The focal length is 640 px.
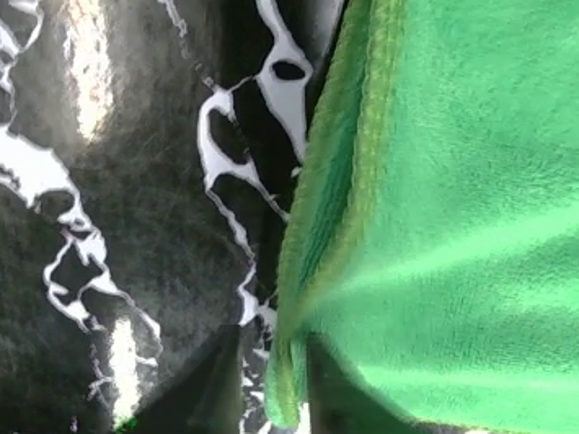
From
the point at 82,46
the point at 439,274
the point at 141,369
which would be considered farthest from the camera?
the point at 141,369

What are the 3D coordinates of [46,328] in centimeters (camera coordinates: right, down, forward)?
(-6.5, 3.0, 16.8)

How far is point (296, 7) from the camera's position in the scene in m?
0.129

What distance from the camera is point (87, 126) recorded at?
0.139 m

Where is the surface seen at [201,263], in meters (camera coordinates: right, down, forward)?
(-0.022, 0.012, 0.160)

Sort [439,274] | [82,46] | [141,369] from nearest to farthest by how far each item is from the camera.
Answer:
[82,46]
[439,274]
[141,369]

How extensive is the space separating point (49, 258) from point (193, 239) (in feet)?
0.119

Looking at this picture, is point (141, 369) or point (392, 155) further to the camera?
point (141, 369)

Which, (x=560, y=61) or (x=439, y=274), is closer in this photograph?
(x=560, y=61)

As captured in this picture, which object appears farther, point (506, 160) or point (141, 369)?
point (141, 369)

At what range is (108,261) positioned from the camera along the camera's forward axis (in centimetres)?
15.8

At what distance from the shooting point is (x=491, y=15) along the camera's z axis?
12.7 centimetres

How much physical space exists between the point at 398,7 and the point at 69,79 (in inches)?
2.69

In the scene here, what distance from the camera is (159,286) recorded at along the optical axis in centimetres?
16.3

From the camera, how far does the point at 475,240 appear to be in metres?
0.148

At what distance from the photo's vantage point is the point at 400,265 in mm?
150

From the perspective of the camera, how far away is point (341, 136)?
0.135 m

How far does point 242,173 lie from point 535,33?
0.068 meters

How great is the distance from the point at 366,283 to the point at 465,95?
0.158 feet

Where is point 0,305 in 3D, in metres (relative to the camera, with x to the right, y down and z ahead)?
(-0.075, 0.023, 0.163)

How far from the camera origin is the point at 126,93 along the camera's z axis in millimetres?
136

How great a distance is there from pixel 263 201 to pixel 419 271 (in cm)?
4.1

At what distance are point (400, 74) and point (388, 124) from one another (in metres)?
0.010
